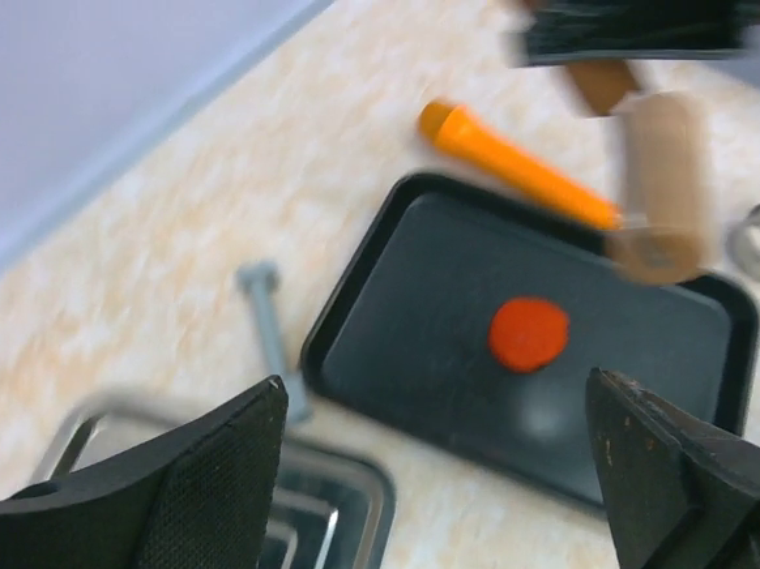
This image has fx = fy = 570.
Along the camera's viewing axis, the black tray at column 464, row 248 is 52 centimetres out.
Relative to the gripper, the black tray is on the right.
To be level with the rolling pin at column 660, row 248, the gripper must still advance 9 centimetres.
I need to move sideways to line up with the rolling pin at column 660, row 248, and the move is 9 centimetres to the right.
